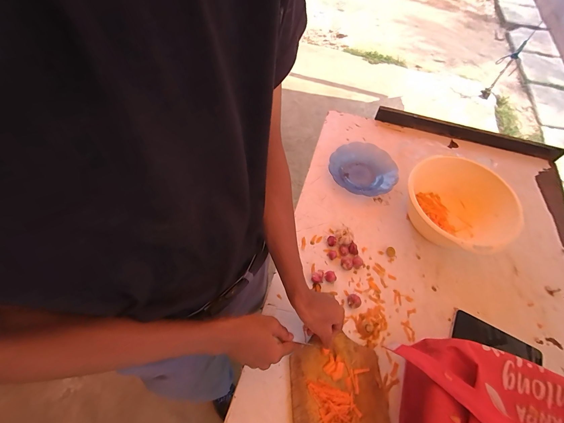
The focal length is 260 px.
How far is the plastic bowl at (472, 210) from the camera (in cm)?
64.2
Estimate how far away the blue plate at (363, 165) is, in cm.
73.3
